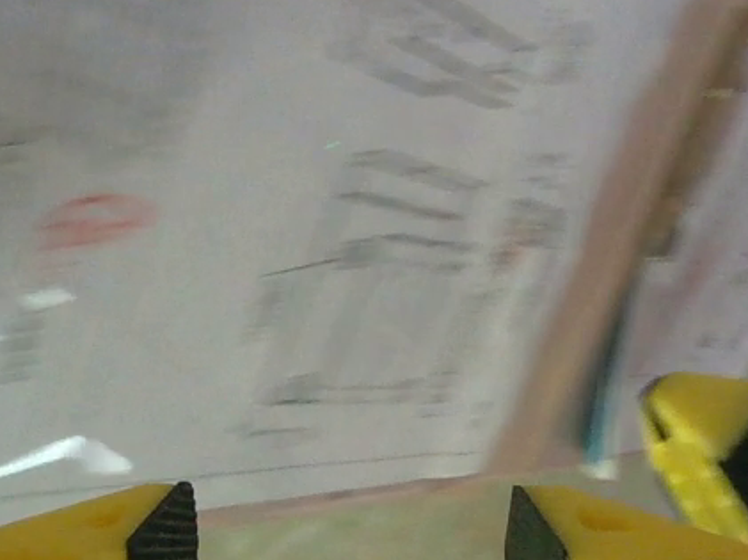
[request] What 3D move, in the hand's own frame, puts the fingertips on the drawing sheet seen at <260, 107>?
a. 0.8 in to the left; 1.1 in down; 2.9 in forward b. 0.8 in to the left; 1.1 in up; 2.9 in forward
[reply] b
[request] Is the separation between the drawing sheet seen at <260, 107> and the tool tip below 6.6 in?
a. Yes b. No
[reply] a
